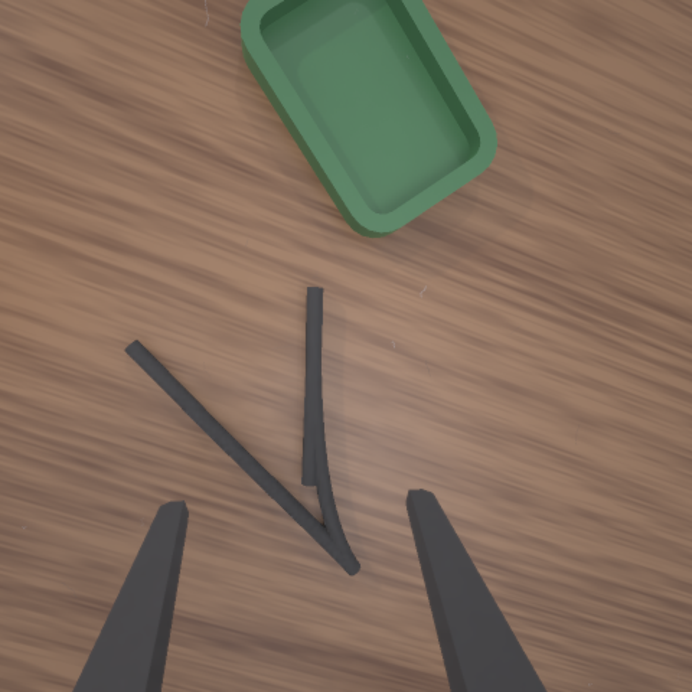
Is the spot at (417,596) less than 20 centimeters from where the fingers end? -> Yes.
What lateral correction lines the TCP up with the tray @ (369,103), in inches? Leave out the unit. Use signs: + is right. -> 1.3
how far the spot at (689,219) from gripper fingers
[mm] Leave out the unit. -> 210
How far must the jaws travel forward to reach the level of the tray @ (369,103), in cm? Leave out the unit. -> 12.7
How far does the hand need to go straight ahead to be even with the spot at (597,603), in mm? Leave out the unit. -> 8
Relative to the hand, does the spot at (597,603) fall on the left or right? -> right
